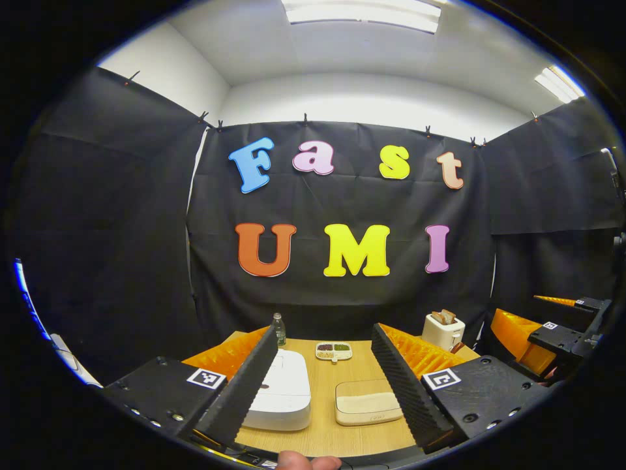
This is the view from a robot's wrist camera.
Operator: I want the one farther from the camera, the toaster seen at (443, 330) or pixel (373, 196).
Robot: Pixel (373, 196)
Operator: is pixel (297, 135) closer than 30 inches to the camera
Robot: No
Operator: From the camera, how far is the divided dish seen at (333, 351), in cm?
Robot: 75.5 centimeters
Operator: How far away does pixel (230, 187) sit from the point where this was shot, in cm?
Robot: 110.5 centimeters
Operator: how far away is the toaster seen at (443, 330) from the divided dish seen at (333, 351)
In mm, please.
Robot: 469 millimeters
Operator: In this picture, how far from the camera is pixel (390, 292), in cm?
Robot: 99.2 centimeters
